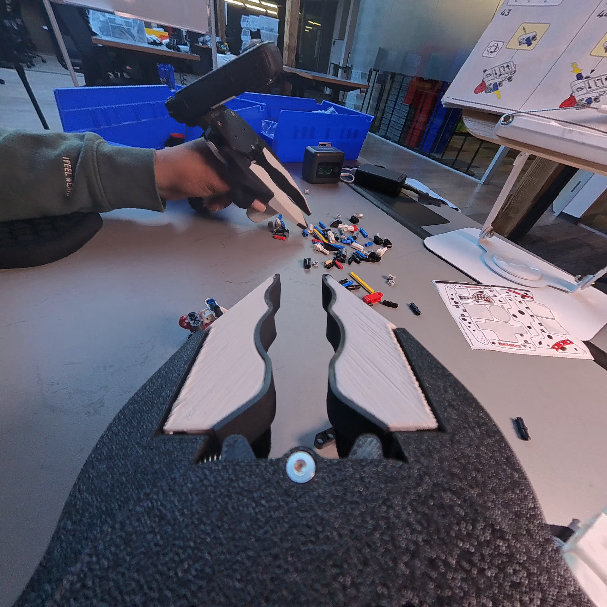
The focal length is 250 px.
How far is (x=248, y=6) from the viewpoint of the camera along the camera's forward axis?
15.368 ft

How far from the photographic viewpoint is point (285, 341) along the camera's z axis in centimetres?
22.7

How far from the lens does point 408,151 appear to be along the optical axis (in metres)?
4.328

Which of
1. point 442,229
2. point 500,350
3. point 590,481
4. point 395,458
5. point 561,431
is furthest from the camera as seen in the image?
point 442,229

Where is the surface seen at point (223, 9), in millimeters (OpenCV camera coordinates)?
(-1405, -5139, 4449)

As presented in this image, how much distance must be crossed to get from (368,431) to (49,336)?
25.1 centimetres

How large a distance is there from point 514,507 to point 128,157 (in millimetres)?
382

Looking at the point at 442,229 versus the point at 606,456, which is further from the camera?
the point at 442,229

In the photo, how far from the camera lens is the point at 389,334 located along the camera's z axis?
9.3 centimetres

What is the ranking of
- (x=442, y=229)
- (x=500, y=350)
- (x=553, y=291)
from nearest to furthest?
(x=500, y=350), (x=553, y=291), (x=442, y=229)

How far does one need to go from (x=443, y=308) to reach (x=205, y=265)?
0.275 m

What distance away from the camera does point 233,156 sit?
0.896ft

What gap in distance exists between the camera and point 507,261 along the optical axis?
37.0 cm

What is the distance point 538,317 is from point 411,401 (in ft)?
1.078

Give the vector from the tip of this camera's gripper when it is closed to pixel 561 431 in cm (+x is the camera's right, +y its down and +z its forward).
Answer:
(20.1, 11.4, 4.7)

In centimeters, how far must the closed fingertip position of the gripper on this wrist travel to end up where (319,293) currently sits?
12.9

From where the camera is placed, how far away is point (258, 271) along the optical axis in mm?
293

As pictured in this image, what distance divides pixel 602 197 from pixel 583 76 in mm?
3747

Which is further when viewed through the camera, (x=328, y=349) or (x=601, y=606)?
(x=328, y=349)

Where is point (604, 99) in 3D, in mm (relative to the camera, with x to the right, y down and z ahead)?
(285, -194, 241)

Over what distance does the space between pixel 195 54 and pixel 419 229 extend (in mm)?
2961

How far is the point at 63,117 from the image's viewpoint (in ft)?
1.229

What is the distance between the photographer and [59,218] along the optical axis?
0.283 meters

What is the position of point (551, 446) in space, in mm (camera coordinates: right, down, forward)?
(185, 106, 189)

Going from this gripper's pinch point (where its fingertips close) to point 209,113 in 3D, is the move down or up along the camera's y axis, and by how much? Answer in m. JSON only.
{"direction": "up", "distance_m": 0.185}

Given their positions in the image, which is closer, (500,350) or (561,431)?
(561,431)

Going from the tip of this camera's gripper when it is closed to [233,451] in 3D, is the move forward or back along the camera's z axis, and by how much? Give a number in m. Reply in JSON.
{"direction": "back", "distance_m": 0.095}
